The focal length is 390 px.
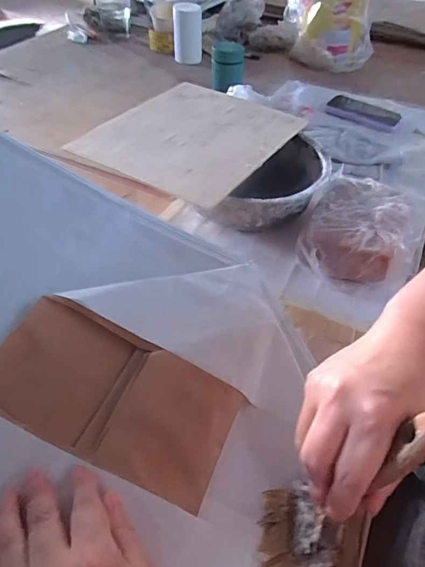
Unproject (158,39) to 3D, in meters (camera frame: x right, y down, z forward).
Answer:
(-0.130, -0.599, 1.010)

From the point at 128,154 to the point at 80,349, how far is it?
0.978 feet

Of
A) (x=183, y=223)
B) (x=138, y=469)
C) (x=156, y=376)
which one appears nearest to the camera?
(x=138, y=469)

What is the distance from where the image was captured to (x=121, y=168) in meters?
0.507

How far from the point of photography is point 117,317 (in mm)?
326

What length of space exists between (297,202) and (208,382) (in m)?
0.277

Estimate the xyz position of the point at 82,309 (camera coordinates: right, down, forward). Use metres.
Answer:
(-0.104, 0.022, 0.324)

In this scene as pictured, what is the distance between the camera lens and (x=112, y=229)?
1.312ft

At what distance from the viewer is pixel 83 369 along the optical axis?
31.0 centimetres

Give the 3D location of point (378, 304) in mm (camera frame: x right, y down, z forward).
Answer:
(200, 26, 465)

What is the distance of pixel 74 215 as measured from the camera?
40.1cm

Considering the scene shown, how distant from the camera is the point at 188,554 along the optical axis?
25.2cm

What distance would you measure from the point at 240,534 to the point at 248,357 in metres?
0.133

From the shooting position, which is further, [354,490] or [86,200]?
[86,200]

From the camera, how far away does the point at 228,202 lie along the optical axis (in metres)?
0.484

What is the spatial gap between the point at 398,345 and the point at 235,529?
0.171 m

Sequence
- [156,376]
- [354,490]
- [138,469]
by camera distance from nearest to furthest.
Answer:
[354,490], [138,469], [156,376]

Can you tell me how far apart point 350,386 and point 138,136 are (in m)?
0.471

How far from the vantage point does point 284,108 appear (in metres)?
0.760

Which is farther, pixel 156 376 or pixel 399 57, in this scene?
pixel 399 57

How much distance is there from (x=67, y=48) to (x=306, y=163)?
2.563ft

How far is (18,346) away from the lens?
1.001 ft

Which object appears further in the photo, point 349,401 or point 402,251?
point 402,251
